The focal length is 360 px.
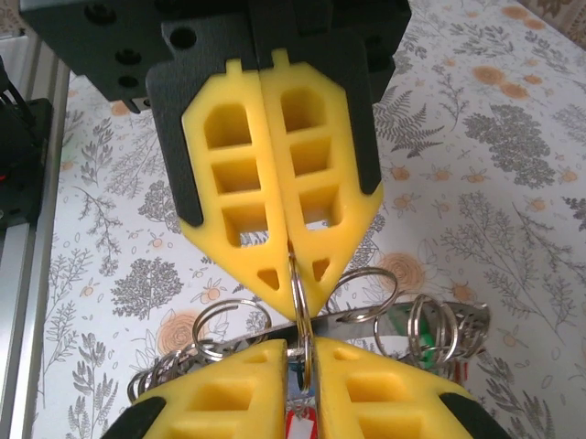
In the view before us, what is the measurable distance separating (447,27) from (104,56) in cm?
58.2

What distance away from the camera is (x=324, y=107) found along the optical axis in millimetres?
85

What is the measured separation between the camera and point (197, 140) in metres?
0.082

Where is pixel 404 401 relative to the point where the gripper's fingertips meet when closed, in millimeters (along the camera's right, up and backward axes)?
(19, 2, 28)

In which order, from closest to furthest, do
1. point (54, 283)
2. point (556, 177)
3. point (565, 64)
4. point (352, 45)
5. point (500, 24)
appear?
point (352, 45) < point (54, 283) < point (556, 177) < point (565, 64) < point (500, 24)

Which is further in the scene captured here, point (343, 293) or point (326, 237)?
point (343, 293)

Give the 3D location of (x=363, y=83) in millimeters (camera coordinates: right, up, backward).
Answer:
(16, 32, -85)

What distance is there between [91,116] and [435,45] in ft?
1.588

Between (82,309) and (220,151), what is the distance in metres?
0.297

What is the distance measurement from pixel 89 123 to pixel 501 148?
0.495 meters

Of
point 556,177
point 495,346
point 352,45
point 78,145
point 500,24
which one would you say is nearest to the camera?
point 352,45

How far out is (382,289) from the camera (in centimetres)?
31.0

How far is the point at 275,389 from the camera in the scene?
66 millimetres

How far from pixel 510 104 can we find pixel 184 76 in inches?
18.61

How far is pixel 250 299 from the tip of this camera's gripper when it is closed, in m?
0.221

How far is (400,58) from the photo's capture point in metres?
0.499

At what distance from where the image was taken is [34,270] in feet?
1.094

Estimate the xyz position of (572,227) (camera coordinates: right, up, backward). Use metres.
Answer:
(0.264, -0.008, -0.337)

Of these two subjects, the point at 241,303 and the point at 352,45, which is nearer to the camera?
the point at 352,45

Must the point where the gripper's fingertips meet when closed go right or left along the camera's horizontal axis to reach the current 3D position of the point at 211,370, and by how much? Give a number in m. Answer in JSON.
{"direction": "left", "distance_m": 0.019}

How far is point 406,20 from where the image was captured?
0.366 feet

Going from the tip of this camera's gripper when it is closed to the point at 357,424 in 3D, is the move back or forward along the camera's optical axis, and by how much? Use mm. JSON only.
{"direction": "back", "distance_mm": 38}

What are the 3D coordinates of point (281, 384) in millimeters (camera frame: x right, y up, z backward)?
(-3, -32, -68)

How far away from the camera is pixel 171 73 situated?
8.1 cm

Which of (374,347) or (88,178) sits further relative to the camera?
(88,178)

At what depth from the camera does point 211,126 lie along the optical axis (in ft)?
0.279

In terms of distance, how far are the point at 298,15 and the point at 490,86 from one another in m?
0.469
